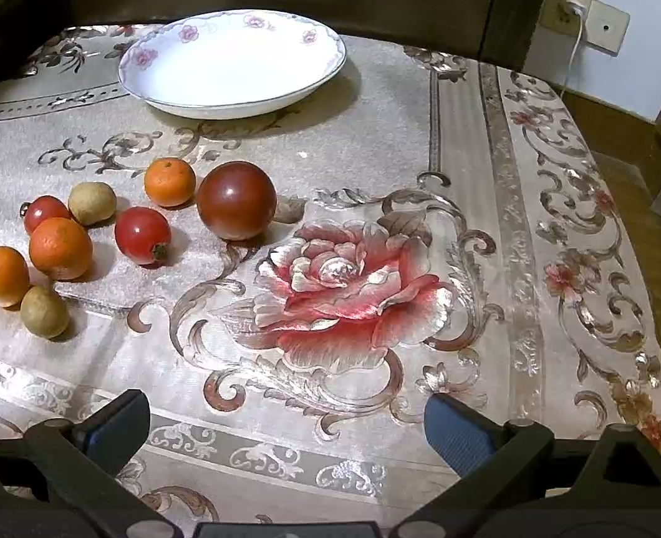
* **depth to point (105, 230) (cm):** 24.7
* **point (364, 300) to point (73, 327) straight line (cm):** 14.7
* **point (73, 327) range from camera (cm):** 20.4
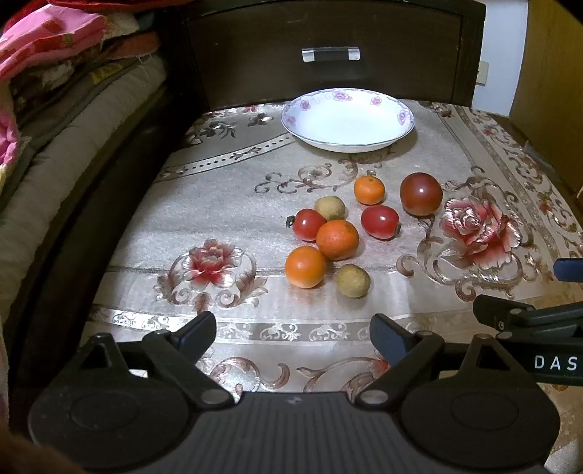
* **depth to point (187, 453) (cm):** 4.0
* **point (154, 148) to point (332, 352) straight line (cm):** 36.6
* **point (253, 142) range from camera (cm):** 35.9
